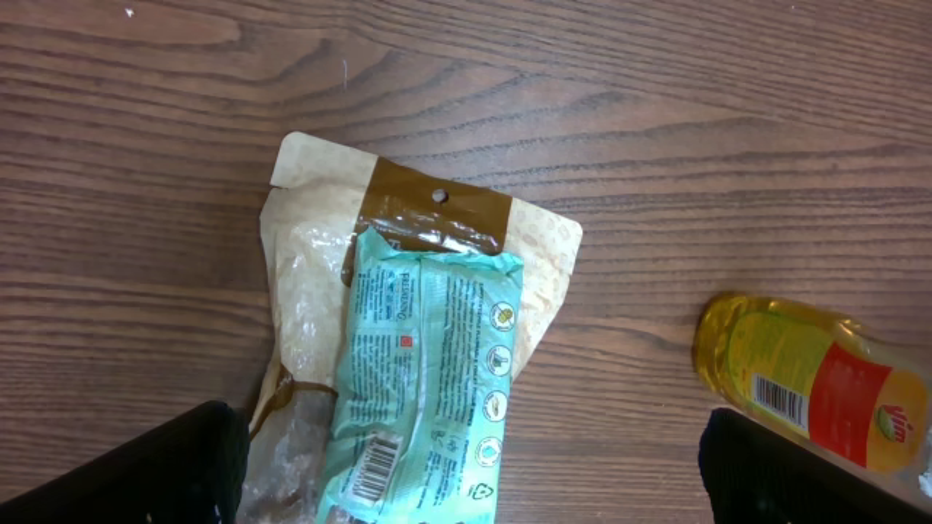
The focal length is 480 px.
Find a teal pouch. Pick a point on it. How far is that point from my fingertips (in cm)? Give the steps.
Where the fingertips would meet: pixel (462, 430), depth: about 9.5 cm
Teal pouch: pixel (412, 466), depth: about 19.7 cm
Forward = object depth - fingertip depth = 19.7 - 9.5 = 10.2 cm
Right of the fingertips: about -2.2 cm
Down from the fingertips: about 5.1 cm
Total distance = sqrt(forward^2 + right^2 + down^2) = sqrt(10.2^2 + (-2.2)^2 + 5.1^2) = 11.6 cm
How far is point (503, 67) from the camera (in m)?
0.23
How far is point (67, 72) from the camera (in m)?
0.20
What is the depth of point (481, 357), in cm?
20.2
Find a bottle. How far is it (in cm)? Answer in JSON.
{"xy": [788, 358], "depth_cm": 21.5}
